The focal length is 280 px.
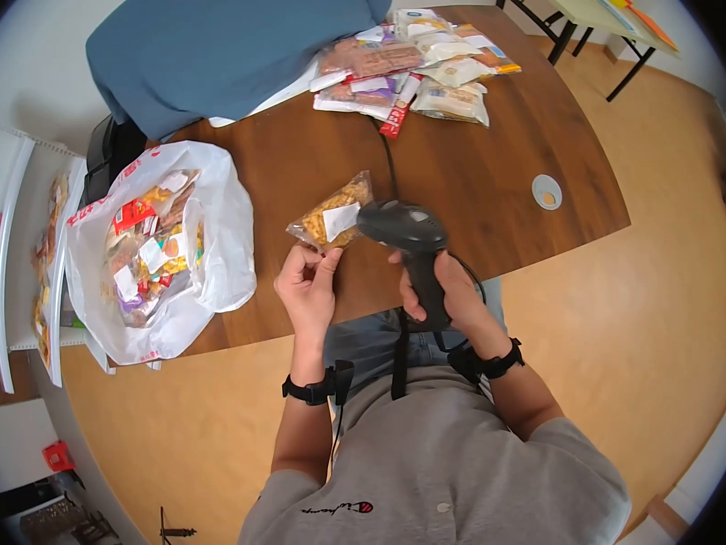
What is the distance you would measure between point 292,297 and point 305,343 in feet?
0.210

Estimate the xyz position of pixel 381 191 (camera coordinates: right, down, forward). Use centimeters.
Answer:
(2.7, -11.8, 39.5)

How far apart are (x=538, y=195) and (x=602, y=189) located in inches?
5.78

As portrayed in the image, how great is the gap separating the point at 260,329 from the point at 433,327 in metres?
0.258

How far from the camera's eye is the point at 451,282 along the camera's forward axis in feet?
0.941

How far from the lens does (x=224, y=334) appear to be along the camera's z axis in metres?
0.413

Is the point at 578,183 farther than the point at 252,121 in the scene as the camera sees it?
No

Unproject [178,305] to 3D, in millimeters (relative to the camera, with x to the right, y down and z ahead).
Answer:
(-312, 58, 396)

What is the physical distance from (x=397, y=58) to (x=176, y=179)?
16.36 inches

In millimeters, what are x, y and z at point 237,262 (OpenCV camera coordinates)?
(-162, -13, 335)

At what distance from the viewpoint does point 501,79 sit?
1.218 ft

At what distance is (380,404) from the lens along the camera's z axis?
16.91 inches

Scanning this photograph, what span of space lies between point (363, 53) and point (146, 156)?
0.373 m

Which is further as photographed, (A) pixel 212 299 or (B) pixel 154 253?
(B) pixel 154 253

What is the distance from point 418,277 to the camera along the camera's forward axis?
32.3 cm

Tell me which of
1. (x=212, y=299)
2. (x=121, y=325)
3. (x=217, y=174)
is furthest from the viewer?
(x=121, y=325)

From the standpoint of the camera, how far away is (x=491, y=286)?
0.534 meters

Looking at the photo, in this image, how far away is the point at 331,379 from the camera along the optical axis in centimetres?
38.6

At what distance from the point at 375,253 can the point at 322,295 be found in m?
0.108

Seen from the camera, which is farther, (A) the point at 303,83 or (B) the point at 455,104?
(A) the point at 303,83

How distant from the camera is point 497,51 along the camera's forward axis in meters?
0.348

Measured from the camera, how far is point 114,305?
422 millimetres

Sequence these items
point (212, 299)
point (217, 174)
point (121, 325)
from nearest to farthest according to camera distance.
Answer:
point (212, 299), point (217, 174), point (121, 325)
